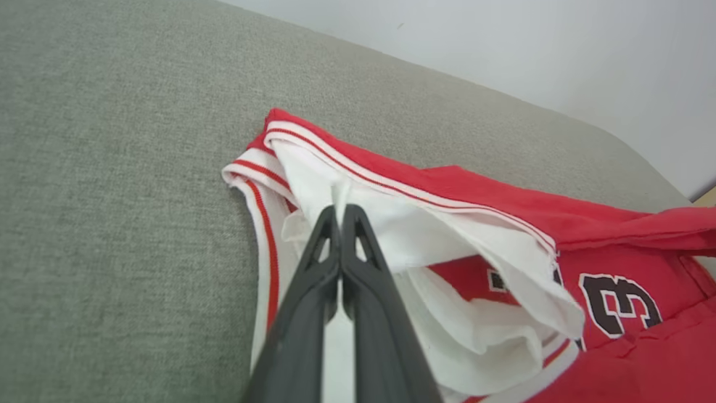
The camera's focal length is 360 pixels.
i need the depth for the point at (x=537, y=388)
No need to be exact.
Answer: 16 cm.
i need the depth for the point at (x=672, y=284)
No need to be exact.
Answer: 28 cm.
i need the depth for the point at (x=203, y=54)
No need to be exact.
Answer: 22 cm.
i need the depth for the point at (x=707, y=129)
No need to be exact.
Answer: 96 cm.
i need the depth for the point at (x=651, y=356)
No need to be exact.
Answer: 21 cm.
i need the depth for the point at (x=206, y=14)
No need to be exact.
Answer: 27 cm.
